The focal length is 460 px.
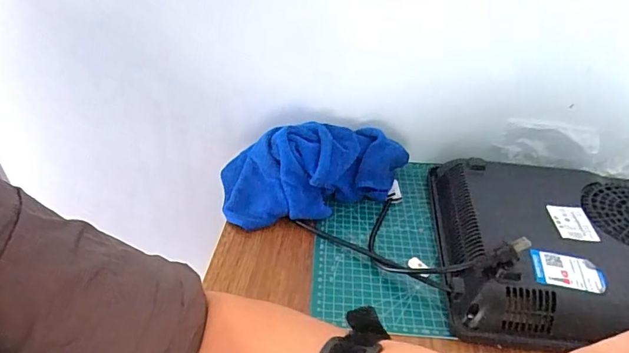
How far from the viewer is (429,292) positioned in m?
0.485

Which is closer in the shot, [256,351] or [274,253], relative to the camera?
[256,351]

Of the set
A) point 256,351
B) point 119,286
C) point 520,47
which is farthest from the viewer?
point 520,47

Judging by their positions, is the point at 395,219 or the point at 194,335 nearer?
the point at 194,335

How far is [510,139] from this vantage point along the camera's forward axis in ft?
2.159

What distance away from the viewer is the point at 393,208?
23.46 inches

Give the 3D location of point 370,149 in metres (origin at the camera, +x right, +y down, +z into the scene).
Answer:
(0.071, -0.035, 0.580)

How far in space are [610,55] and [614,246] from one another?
0.215m

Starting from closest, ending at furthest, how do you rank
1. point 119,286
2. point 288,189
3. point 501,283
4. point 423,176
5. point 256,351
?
point 119,286 → point 256,351 → point 501,283 → point 288,189 → point 423,176

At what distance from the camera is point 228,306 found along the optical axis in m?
0.345

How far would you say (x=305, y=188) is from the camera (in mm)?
558

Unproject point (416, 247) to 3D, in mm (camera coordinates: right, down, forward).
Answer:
(123, 86, 551)

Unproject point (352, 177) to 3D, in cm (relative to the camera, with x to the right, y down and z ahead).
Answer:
(4.8, 0.1, 58.0)

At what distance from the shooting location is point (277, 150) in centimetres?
56.2

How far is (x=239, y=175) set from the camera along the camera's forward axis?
59.3 cm

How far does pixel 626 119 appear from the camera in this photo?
24.08 inches

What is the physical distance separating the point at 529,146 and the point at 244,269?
0.445 meters

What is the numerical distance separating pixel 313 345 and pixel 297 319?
0.110ft

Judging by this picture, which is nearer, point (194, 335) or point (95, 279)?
point (95, 279)

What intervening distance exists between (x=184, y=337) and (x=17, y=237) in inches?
4.79

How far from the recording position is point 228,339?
31.9 cm

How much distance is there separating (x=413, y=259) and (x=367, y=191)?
0.114m
